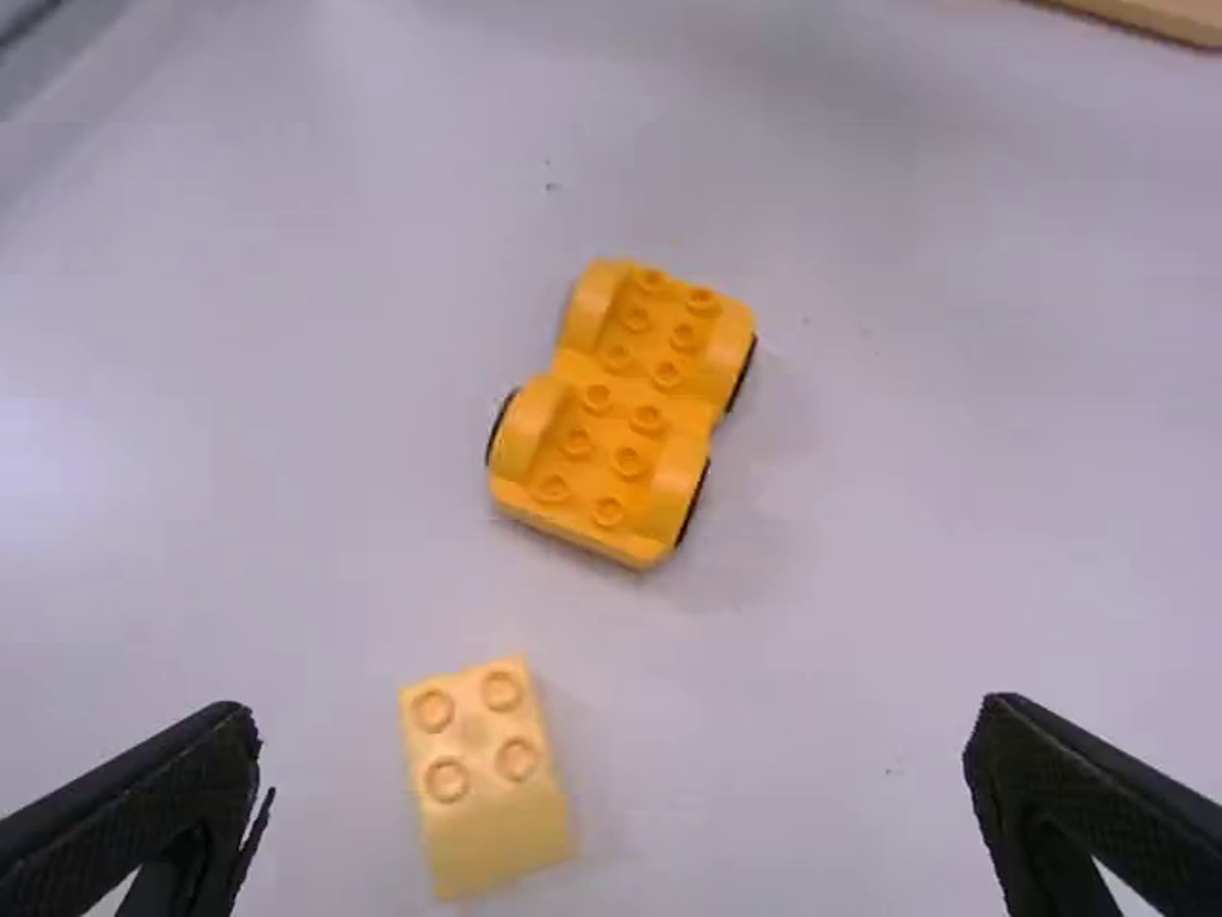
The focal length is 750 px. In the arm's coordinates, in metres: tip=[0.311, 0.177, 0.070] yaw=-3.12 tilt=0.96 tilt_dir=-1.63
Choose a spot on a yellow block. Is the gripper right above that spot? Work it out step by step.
Yellow block: at (493, 822)
Spot straight below the gripper: (575, 803)
Gap right in the image: about -0.019 m
Gap up in the image: about -0.005 m
Image right, in the arm's axes = (cos(yaw), sin(yaw)) = (cos(-3.12), sin(-3.12)) = (-1.000, -0.022)
Image up, in the arm's axes = (-sin(yaw), cos(yaw)) = (0.022, -1.000)
Move = gap right * image right + gap up * image up = -0.019 * (-1.000, -0.022) + (-0.005) * (0.022, -1.000) = (0.019, 0.005) m
New position = tip + move = (0.311, 0.177) + (0.019, 0.005) = (0.330, 0.182) m
Distance to move = sqrt(0.019^2 + 0.005^2) = 0.01965 m
Lined up (within 0.02 m)? 0.01965 < 0.02, so yes
